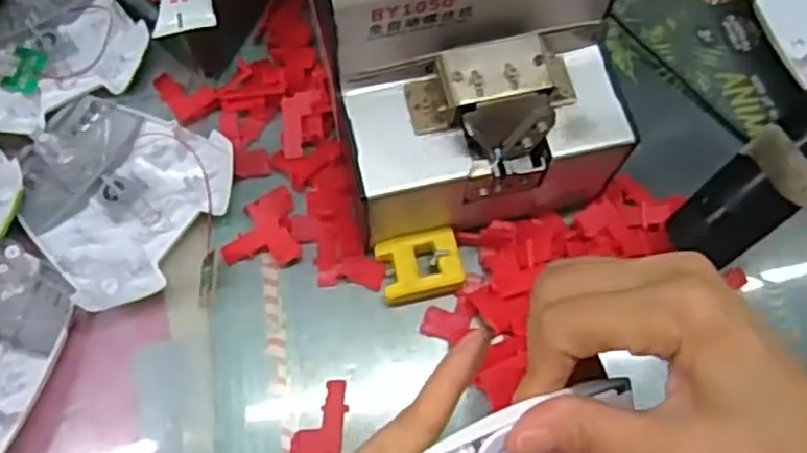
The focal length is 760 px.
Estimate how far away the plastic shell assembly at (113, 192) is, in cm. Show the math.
Edge pixels: (93, 96), (93, 313)
Actual size: about 11.1 cm
Apparent size = 313 - 96 = 217 px
Distance = focal length * actual size / apparent size = 760 * 11.1 / 217 = 38.9 cm
